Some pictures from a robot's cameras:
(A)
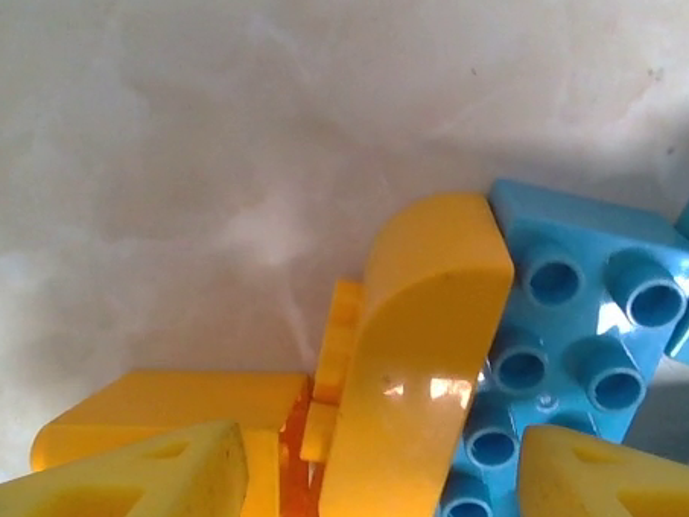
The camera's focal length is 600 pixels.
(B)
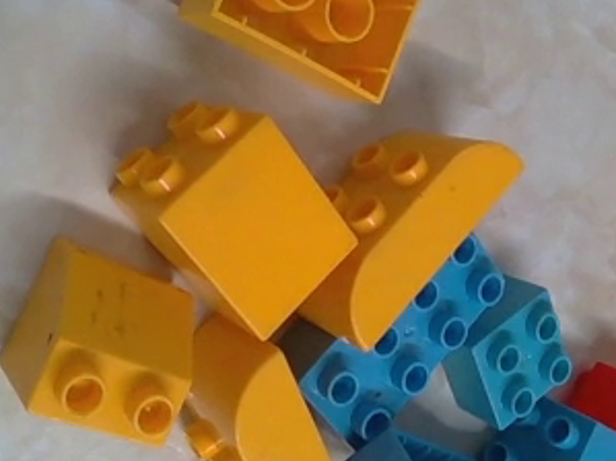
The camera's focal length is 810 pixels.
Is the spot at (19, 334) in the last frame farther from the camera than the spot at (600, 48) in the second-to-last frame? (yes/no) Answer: yes
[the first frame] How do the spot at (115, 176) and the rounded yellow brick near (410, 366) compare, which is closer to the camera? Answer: the rounded yellow brick near (410, 366)
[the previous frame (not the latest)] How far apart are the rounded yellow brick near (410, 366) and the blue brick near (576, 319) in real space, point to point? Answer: 29 millimeters
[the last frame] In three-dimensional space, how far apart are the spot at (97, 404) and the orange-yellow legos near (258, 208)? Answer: 50 millimeters
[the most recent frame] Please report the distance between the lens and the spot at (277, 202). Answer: 171 millimeters
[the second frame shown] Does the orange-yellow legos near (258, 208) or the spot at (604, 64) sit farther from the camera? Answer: the spot at (604, 64)
